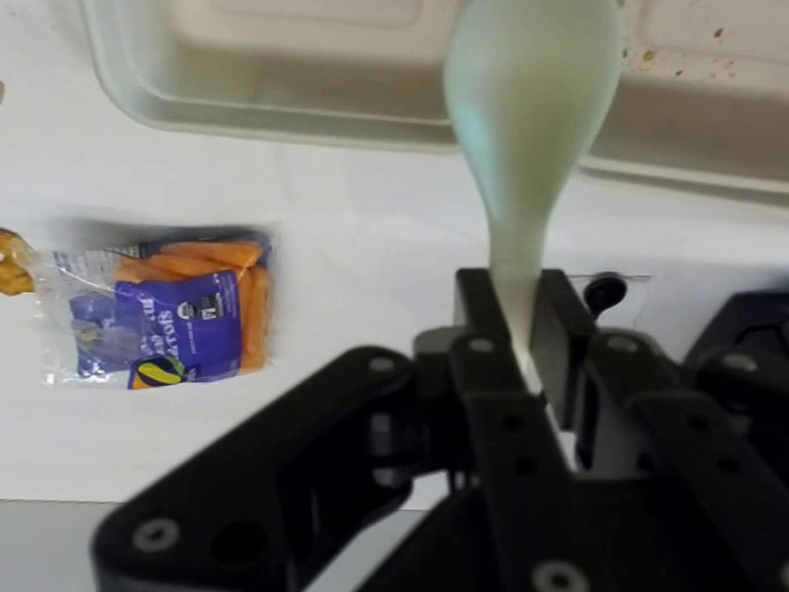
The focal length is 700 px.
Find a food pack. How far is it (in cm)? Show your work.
Position in the image: (153, 306)
Edges: (45, 321), (269, 297)
Size in pixels = sqrt((269 - 45)^2 + (321 - 297)^2) = 225 px
Actual size: about 10.7 cm
Distance from the camera = focal length * actual size / size in pixels = 700 * 10.7 / 225 = 33.3 cm
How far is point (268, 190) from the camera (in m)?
0.313
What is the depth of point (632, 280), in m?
0.354
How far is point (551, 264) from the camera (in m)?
0.346
